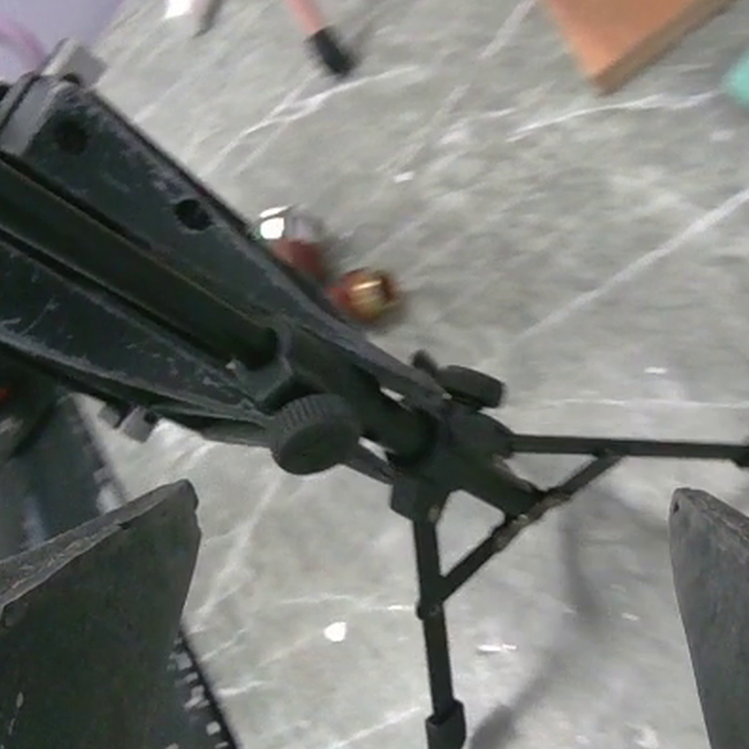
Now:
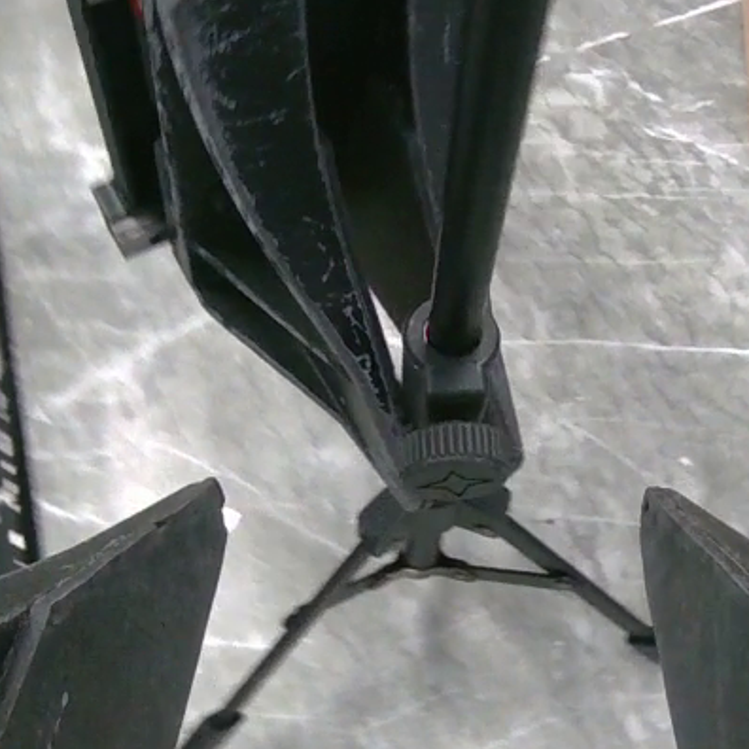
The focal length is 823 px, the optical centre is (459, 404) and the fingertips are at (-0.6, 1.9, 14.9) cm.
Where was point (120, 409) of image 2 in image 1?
[242, 592]
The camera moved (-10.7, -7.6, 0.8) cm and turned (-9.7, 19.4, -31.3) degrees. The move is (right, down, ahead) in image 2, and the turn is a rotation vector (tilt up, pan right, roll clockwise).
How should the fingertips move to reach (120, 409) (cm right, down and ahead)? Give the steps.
Match in image 1: (242, 592)
Lens distortion: small
Corrected for the turn = (242, 592) rotated by (9.7, -19.4, 31.3) degrees = (-124, 230)
Shift in x = -124 − 120 = -244 px
Pixels from centre = -124 − 459 = -583 px
Depth = (focal length × move right − pixels from centre × move ahead) / shift = (823 × (-10.7) − (-583) × 0.8) / (-244) = (-8806.1 − (-466.4)) / (-244) = -8339.7 / (-244) = 34.2 cm
Right of the camera = (x − centre x) × depth / focal length = (120 − 459) × 34.2 / 823 = -14.1 cm
Down from the camera = (y − centre y) × depth / focal length = (409 − 404) × 34.2 / 823 = 0.2 cm
From the fingertips = (right, down, depth) − fingertips = (-14.1, 0.2, 34.2) − (-0.6, 1.9, 14.9) = (-13.5, -1.7, 19.3) cm
Between the fingers? no
